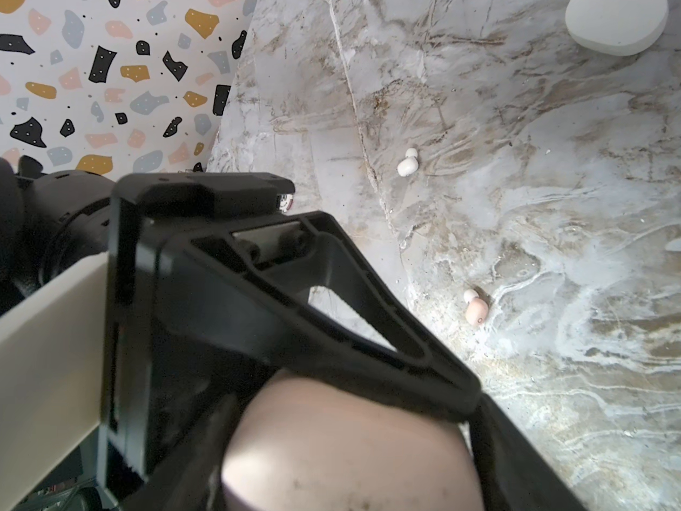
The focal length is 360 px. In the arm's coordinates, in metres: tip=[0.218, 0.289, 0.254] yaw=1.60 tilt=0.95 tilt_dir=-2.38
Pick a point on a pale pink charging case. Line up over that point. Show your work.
Pale pink charging case: pixel (348, 458)
Where the gripper would land: (349, 413)
Error right in the image: about 0.013 m
Error up in the image: about -0.002 m
Image right, in the arm's axes = (cos(yaw), sin(yaw)) = (cos(1.60), sin(1.60)) = (-0.029, 1.000)
Image up, in the arm's axes = (-sin(yaw), cos(yaw)) = (-1.000, -0.029)
Move = error right * image right + error up * image up = 0.013 * (-0.029, 1.000) + (-0.002) * (-1.000, -0.029) = (0.002, 0.013) m
Goal = tip + move = (0.218, 0.289) + (0.002, 0.013) = (0.220, 0.302) m
Length of the move = sqrt(0.002^2 + 0.013^2) = 0.013 m
Lined up before the move (within 0.02 m)? 0.013 < 0.02, so yes
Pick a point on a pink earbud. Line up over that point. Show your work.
Pink earbud: pixel (476, 308)
Where the gripper would land: (349, 413)
Error right in the image: about -0.065 m (measured in the arm's xy plane; from this camera angle, the point appears right of the landing spot)
Error up in the image: about 0.009 m
Image right, in the arm's axes = (cos(yaw), sin(yaw)) = (cos(1.60), sin(1.60)) = (-0.029, 1.000)
Image up, in the arm's axes = (-sin(yaw), cos(yaw)) = (-1.000, -0.029)
Move = error right * image right + error up * image up = -0.065 * (-0.029, 1.000) + 0.009 * (-1.000, -0.029) = (-0.007, -0.065) m
Goal = tip + move = (0.218, 0.289) + (-0.007, -0.065) = (0.211, 0.224) m
Length of the move = sqrt((-0.007)^2 + (-0.065)^2) = 0.065 m
Lined up before the move (within 0.02 m)? 0.065 >= 0.02, so no
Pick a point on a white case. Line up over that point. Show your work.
White case: pixel (616, 14)
Where the gripper would land: (349, 413)
Error right in the image: about 0.055 m
Error up in the image: about 0.194 m
Image right, in the arm's axes = (cos(yaw), sin(yaw)) = (cos(1.60), sin(1.60)) = (-0.029, 1.000)
Image up, in the arm's axes = (-sin(yaw), cos(yaw)) = (-1.000, -0.029)
Move = error right * image right + error up * image up = 0.055 * (-0.029, 1.000) + 0.194 * (-1.000, -0.029) = (-0.196, 0.049) m
Goal = tip + move = (0.218, 0.289) + (-0.196, 0.049) = (0.022, 0.338) m
Length of the move = sqrt((-0.196)^2 + 0.049^2) = 0.202 m
Lined up before the move (within 0.02 m)? 0.202 >= 0.02, so no
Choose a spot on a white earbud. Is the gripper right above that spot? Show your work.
White earbud: pixel (408, 164)
Where the gripper would land: (349, 413)
Error right in the image: about -0.121 m (measured in the arm's xy plane; from this camera angle, the point appears right of the landing spot)
Error up in the image: about 0.135 m
Image right, in the arm's axes = (cos(yaw), sin(yaw)) = (cos(1.60), sin(1.60)) = (-0.029, 1.000)
Image up, in the arm's axes = (-sin(yaw), cos(yaw)) = (-1.000, -0.029)
Move = error right * image right + error up * image up = -0.121 * (-0.029, 1.000) + 0.135 * (-1.000, -0.029) = (-0.131, -0.125) m
Goal = tip + move = (0.218, 0.289) + (-0.131, -0.125) = (0.087, 0.164) m
Length of the move = sqrt((-0.131)^2 + (-0.125)^2) = 0.181 m
Lined up (within 0.02 m)? 0.181 >= 0.02, so no
